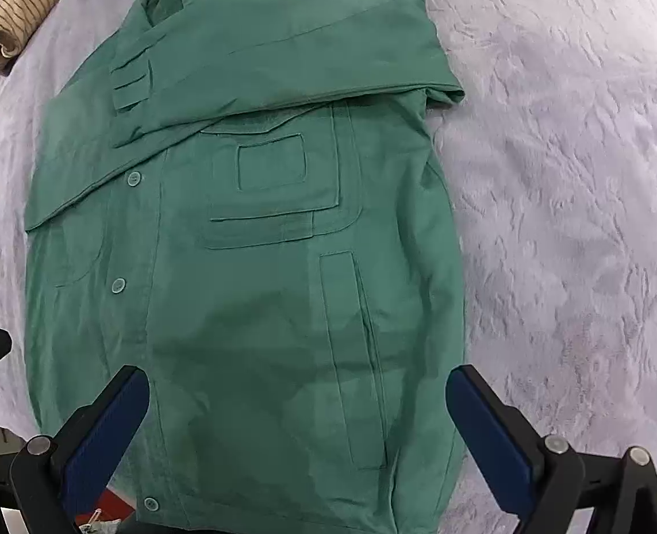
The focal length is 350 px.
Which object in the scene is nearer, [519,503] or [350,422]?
[519,503]

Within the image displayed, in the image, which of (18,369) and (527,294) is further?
(18,369)

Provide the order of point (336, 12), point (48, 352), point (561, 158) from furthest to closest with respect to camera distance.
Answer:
point (48, 352), point (336, 12), point (561, 158)

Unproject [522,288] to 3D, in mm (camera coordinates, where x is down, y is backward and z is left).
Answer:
(12, -195, -119)

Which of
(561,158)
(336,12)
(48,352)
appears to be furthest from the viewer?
(48,352)

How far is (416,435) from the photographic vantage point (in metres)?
0.19

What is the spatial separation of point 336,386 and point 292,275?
0.257 ft

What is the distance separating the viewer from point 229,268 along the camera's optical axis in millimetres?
252

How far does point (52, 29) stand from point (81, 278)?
66.7 cm

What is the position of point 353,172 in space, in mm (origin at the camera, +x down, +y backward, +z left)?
(-63, -234, -17)

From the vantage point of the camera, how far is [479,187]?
0.681 ft

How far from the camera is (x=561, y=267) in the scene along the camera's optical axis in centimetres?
19.0

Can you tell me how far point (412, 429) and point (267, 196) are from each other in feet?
0.60

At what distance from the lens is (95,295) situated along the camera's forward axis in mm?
309

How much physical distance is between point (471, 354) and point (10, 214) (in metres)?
0.70

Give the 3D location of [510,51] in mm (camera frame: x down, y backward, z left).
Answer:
(-158, -202, -137)

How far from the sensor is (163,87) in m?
0.31

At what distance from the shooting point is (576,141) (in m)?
0.19

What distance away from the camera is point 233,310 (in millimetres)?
246

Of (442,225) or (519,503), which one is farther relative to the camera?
(442,225)

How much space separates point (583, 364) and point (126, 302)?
0.36 meters

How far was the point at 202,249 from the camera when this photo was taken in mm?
263

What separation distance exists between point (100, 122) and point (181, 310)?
0.28m
